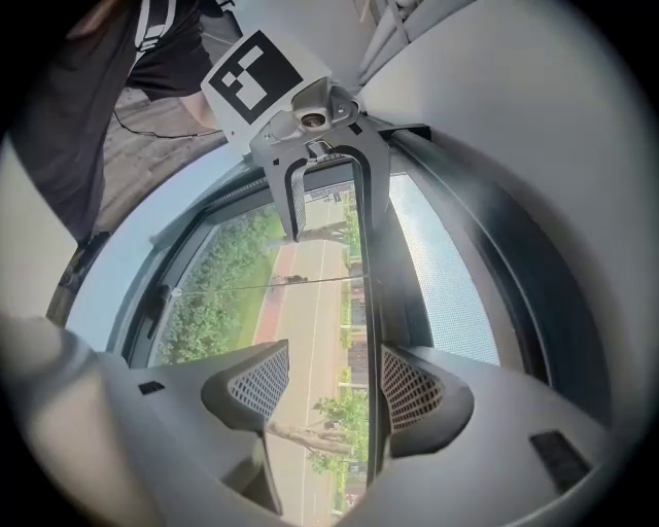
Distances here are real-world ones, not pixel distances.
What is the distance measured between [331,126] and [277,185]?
2.84 inches

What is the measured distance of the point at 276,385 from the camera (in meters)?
0.090

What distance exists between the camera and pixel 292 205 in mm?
148

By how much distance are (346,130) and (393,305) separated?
0.143 m

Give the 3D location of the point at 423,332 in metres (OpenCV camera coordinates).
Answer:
(0.068, 0.049, 0.100)

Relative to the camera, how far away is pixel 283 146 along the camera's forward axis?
0.109 metres

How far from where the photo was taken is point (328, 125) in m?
0.094

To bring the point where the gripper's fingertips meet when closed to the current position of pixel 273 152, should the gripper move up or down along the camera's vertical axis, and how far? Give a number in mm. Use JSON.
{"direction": "up", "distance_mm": 152}

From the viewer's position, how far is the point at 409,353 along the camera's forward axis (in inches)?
3.11

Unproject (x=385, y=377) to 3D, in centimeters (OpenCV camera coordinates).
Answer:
(3.9, 7.9, 9.4)

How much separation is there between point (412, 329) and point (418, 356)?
0.114 feet

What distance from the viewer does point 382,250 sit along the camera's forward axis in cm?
13.9

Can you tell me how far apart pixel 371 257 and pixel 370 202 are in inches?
2.01

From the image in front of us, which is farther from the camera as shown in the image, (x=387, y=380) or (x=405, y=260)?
(x=405, y=260)

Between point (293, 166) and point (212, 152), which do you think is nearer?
point (293, 166)

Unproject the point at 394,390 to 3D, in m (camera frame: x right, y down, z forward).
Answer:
(0.041, 0.081, 0.082)

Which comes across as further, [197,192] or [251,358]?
[197,192]

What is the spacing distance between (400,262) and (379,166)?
3.27 inches

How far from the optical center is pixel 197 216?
435 mm

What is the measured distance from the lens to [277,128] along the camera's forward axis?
9.6cm

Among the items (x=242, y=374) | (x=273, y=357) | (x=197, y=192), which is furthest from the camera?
(x=197, y=192)

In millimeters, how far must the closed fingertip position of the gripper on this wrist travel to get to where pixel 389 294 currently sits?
64

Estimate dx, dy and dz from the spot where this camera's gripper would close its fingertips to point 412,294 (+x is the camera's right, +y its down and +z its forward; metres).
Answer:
(0.071, -0.031, 0.007)

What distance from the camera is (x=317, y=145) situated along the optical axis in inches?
4.29

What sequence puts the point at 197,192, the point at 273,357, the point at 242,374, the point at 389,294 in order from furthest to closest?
the point at 197,192, the point at 389,294, the point at 273,357, the point at 242,374

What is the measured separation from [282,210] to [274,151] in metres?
0.057

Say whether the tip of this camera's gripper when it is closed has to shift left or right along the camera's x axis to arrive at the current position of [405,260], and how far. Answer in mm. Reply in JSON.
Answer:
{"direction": "right", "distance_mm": 71}
